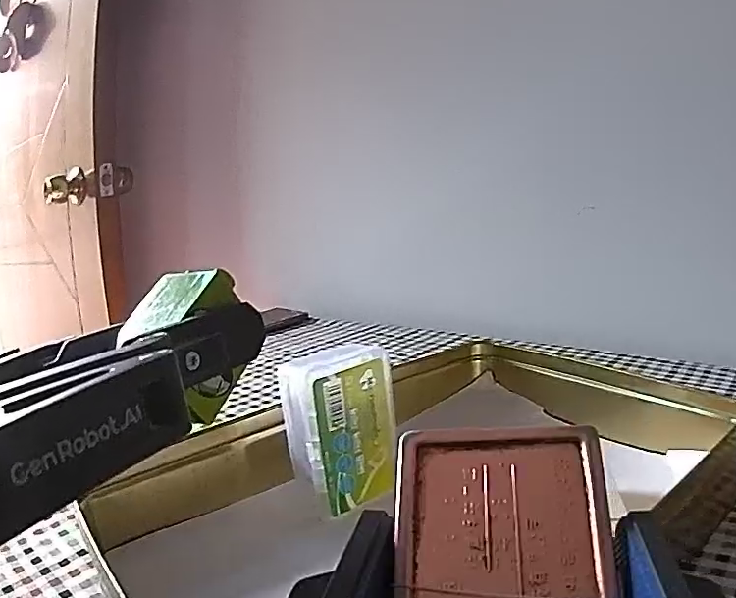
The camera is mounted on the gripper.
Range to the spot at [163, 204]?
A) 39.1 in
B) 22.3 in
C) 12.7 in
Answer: A) 39.1 in
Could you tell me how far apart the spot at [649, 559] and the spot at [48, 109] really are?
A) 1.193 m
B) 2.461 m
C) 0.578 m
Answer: A) 1.193 m
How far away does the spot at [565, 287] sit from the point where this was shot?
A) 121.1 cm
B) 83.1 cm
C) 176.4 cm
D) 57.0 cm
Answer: D) 57.0 cm
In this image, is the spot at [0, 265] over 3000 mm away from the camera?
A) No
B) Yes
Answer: A) No
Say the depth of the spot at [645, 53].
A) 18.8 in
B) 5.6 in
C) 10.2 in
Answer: A) 18.8 in
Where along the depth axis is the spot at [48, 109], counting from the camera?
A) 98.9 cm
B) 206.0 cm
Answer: A) 98.9 cm
